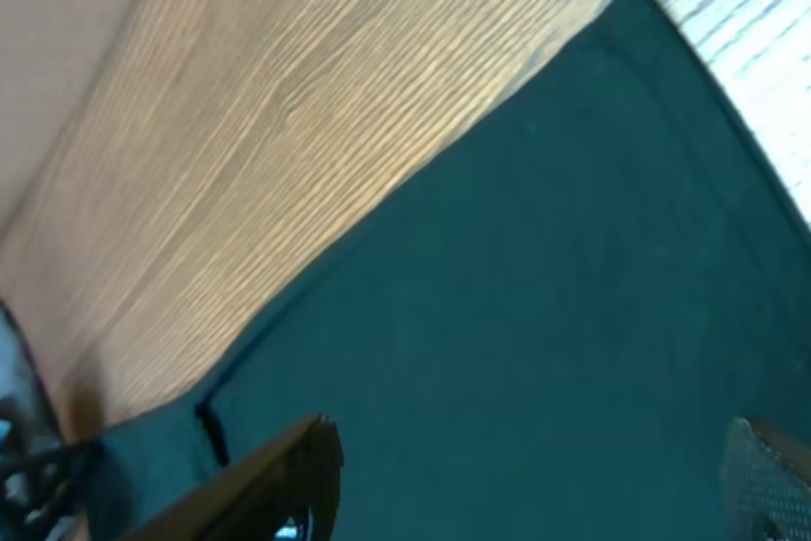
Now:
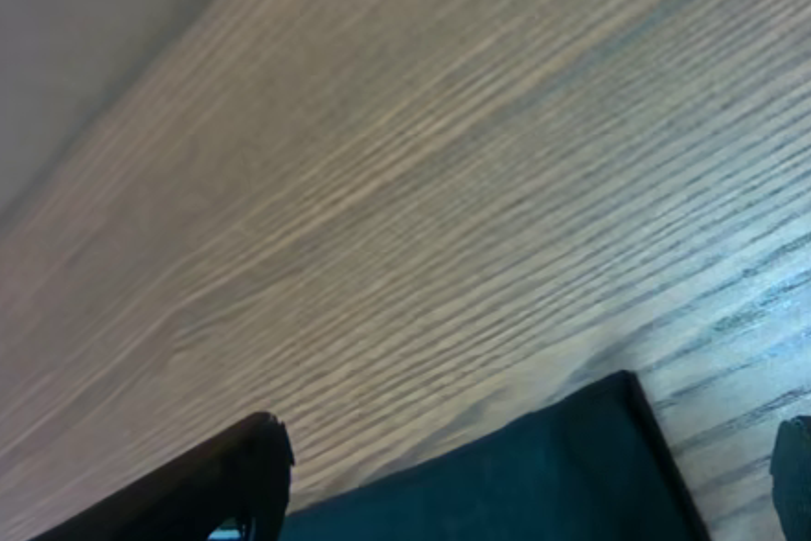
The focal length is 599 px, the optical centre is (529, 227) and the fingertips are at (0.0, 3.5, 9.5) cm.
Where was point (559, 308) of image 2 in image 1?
out of view
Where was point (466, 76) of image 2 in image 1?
out of view
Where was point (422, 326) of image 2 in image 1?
[485, 13]
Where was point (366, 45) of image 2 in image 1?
out of view
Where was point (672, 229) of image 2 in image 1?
out of view
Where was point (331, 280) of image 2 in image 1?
[406, 8]
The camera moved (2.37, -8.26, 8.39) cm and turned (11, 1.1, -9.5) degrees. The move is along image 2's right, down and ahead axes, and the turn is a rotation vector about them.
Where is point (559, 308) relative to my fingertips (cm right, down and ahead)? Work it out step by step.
Match in image 1: out of view, so can't triangulate
Estimated depth: about 18.4 cm
Right of the camera = (x - centre x) * depth / focal length = (559 - 529) * 18.4 / 599 = 0.9 cm
Down from the camera = (y - centre y) * depth / focal length = (308 - 227) * 18.4 / 599 = 2.5 cm
From the fingertips = (right, down, depth) - fingertips = (0.9, 2.5, 18.4) - (0.0, 3.5, 9.5) = (0.9, -1.0, 8.9) cm
Would the fingertips close on that exact spot? no
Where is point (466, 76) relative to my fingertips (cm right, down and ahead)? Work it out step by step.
Match in image 1: out of view, so can't triangulate
Estimated depth: about 22.1 cm
Right of the camera = (x - centre x) * depth / focal length = (466 - 529) * 22.1 / 599 = -2.3 cm
Down from the camera = (y - centre y) * depth / focal length = (76 - 227) * 22.1 / 599 = -5.6 cm
From the fingertips = (right, down, depth) - fingertips = (-2.3, -5.6, 22.1) - (0.0, 3.5, 9.5) = (-2.3, -9.1, 12.6) cm
Would the fingertips close on that exact spot? no
